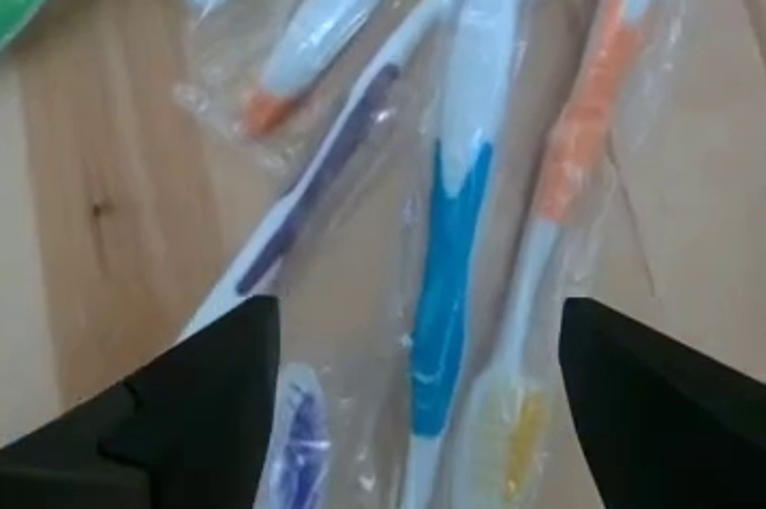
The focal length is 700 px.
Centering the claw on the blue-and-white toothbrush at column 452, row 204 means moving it 0.009 m right and 0.006 m up.
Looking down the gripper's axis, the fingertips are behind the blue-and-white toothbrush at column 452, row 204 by 0.039 m.
